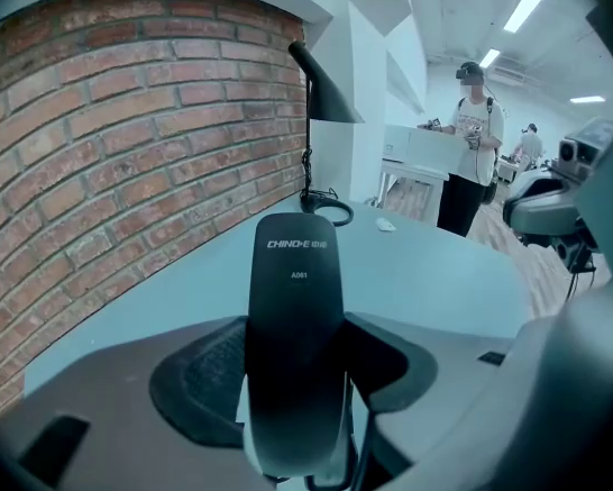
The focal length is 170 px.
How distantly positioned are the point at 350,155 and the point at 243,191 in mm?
407

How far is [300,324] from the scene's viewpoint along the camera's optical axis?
98 millimetres

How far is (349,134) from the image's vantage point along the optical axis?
523 millimetres

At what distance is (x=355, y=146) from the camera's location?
1.827 ft

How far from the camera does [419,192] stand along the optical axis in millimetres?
2684

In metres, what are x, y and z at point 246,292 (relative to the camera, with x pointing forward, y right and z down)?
(0.325, -0.119, 0.097)

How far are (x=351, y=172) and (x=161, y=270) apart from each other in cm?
70.1

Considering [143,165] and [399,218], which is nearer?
[143,165]

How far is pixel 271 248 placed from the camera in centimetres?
10.4

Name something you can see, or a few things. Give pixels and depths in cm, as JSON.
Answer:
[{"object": "black handset", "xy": [295, 281], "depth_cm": 10.1}]

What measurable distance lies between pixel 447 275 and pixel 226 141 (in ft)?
2.098

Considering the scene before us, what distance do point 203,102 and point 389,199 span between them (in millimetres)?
2705

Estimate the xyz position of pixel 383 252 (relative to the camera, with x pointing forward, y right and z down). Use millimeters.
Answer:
(407, 191, 18)

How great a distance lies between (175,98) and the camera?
223 millimetres

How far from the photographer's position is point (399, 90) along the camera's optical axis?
1329 mm

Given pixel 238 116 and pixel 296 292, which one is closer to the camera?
pixel 296 292

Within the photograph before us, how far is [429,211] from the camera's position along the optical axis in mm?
1087

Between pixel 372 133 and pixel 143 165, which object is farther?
pixel 372 133
